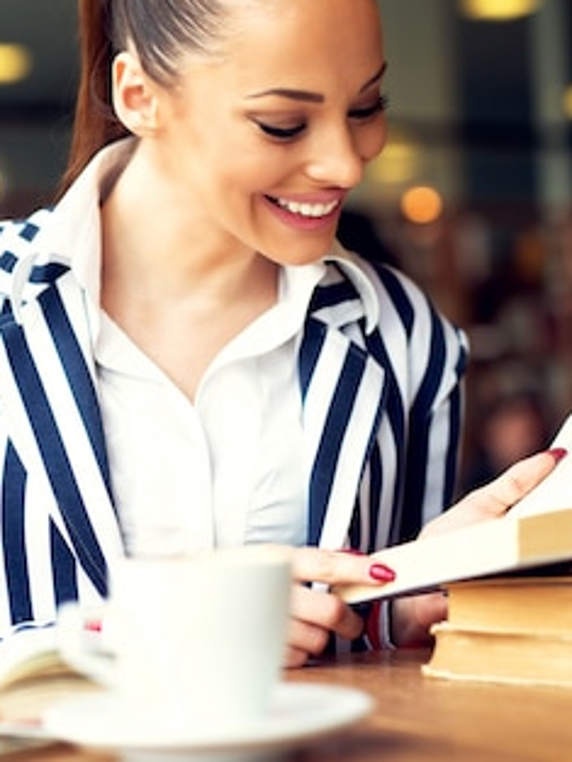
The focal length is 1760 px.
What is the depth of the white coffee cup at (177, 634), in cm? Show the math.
Endpoints: (61, 630), (288, 630)
Physical size ≈ 11.8 cm
Apparent size = 288 - 61 = 227 px
Distance from the camera = focal length * physical size / apparent size = 1760 * 11.8 / 227 = 91.5 cm
